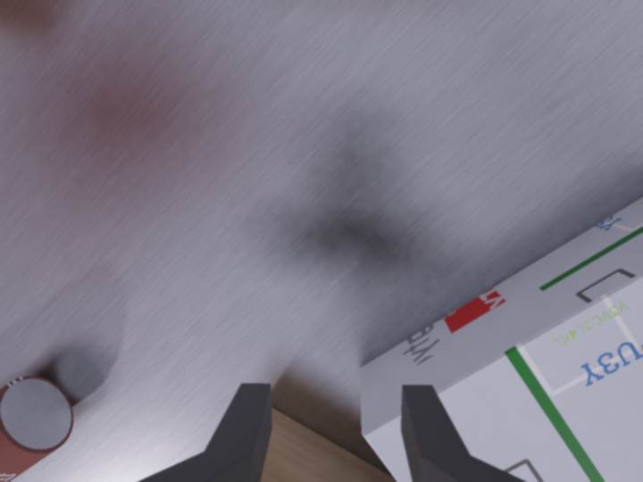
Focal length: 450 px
**As seen in the photo, which lies farther from the camera: the spot at (340, 420) or the box at (534, 366)?
[A] the spot at (340, 420)
[B] the box at (534, 366)**
[A] the spot at (340, 420)

**Is the separation between the spot at (399, 162) and the camera under 100 millimeters?
[A] No
[B] Yes**
[A] No

**Which is nearest the camera out of the spot at (189, 396) and the spot at (221, 36)?
[A] the spot at (221, 36)
[B] the spot at (189, 396)**
[A] the spot at (221, 36)

**Between the spot at (189, 396) and the box at (534, 366), how far is it?
[A] 137 millimeters
[B] 235 millimeters**
[A] 137 millimeters

